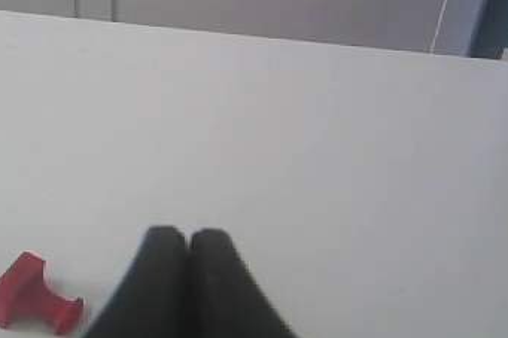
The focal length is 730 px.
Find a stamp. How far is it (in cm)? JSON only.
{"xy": [29, 298], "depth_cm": 44.7}
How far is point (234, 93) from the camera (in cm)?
67.8
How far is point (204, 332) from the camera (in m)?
0.08
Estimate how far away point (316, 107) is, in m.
0.67
